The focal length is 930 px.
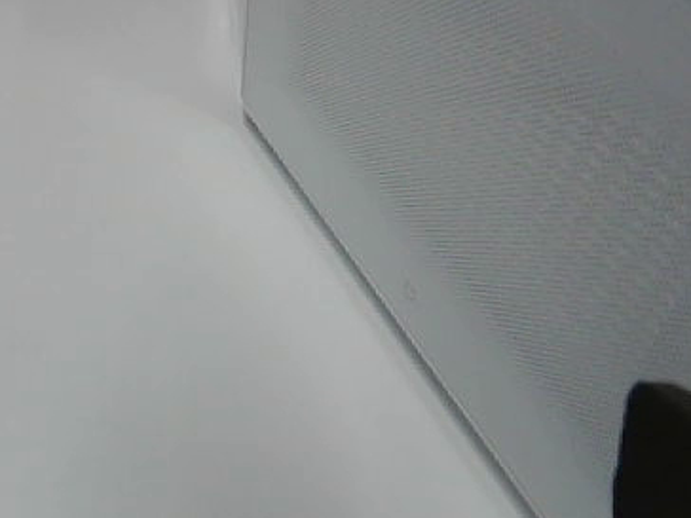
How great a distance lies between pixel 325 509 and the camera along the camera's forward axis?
0.387m

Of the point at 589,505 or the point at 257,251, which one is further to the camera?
the point at 257,251

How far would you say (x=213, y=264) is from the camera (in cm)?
46.4

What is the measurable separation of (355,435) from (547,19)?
20.0 centimetres

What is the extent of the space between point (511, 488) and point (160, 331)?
169 millimetres

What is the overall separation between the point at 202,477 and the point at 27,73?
0.947 ft

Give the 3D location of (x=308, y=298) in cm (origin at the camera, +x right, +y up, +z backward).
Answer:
(-1.8, -1.9, -45.7)

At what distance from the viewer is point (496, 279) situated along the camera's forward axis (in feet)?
1.189

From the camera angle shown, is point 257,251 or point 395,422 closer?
point 395,422

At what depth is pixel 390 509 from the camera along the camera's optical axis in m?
0.390

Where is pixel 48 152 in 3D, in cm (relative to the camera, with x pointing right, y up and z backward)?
(-16.5, 5.9, -50.5)

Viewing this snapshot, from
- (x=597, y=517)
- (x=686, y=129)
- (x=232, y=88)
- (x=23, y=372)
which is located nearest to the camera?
(x=686, y=129)

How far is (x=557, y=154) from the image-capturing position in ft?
1.006

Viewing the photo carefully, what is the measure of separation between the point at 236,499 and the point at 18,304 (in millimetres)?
145

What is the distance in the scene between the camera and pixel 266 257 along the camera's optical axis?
471mm

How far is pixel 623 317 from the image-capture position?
30.4cm

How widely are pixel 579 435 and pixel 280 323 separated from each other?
15.3 cm

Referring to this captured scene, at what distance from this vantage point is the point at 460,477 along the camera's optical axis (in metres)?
0.403

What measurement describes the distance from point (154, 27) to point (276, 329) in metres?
0.249

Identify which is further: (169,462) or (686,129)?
(169,462)

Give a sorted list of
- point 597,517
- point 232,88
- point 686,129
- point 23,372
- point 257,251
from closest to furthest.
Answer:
point 686,129
point 597,517
point 23,372
point 257,251
point 232,88

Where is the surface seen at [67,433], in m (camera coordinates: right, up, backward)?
(-0.119, -0.075, -0.396)

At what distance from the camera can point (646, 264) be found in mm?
288
